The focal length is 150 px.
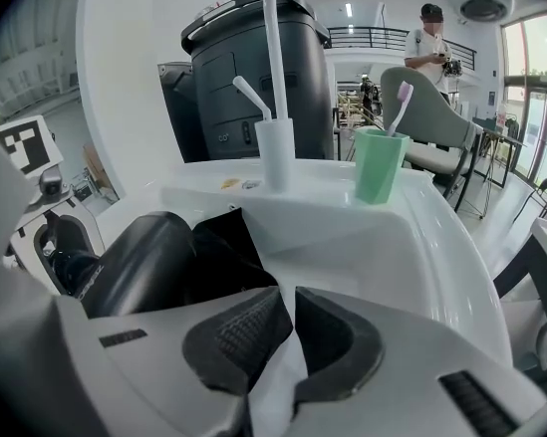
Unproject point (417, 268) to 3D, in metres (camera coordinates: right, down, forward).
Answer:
(0.139, 0.051, 0.106)

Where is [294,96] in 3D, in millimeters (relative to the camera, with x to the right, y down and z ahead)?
(61, -390, 391)

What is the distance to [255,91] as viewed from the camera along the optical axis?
40.8 centimetres

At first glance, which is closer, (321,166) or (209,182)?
(321,166)

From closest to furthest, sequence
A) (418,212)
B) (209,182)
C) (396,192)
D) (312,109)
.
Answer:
(418,212), (396,192), (209,182), (312,109)

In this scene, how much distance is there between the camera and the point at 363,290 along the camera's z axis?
21.1cm

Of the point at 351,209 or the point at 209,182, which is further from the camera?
the point at 209,182

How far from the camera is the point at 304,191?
0.772 feet

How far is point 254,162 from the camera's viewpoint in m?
0.320

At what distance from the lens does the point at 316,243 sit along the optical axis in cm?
24.3

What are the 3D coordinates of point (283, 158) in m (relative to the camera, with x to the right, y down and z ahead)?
(0.014, -0.087, 0.208)

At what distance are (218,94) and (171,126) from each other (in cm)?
21.1

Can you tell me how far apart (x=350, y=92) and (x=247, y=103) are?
5664mm

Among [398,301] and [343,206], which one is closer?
[398,301]

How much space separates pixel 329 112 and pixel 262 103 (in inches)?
18.18

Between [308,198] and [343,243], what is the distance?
0.089 metres

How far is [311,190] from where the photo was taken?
0.235 meters

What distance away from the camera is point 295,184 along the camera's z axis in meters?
0.250

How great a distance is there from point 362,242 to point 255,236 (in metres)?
0.195

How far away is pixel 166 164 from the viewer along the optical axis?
0.449 m

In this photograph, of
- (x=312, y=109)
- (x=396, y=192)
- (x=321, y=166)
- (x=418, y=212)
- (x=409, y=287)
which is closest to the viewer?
(x=409, y=287)

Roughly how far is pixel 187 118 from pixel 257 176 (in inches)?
28.58

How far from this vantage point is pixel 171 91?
57.5 centimetres
